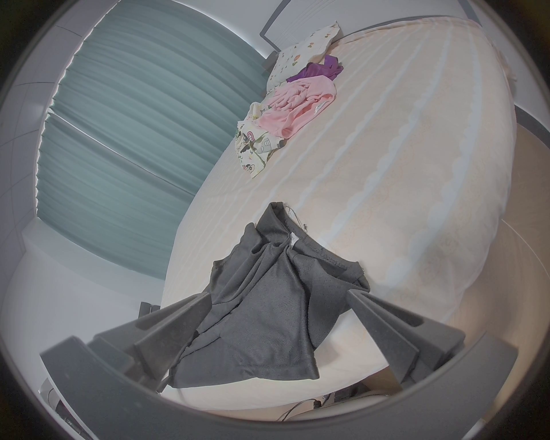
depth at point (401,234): 10.4 cm.
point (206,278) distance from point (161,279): 258.1 cm.
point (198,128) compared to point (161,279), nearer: Point (198,128).
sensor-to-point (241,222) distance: 32.7 cm.
